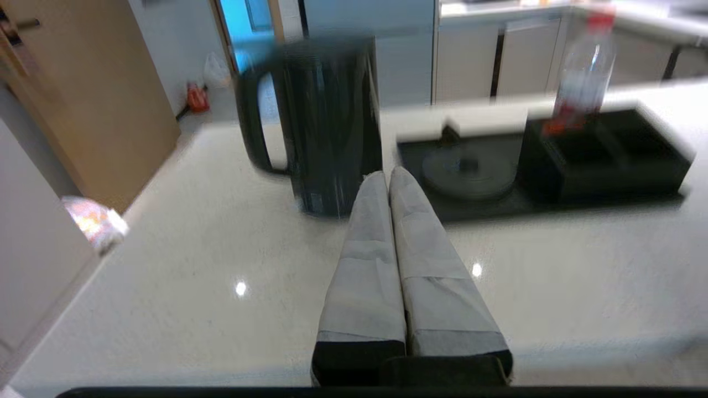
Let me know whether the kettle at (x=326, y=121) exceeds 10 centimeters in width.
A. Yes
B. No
A
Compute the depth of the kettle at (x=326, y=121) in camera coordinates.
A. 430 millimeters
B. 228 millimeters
A
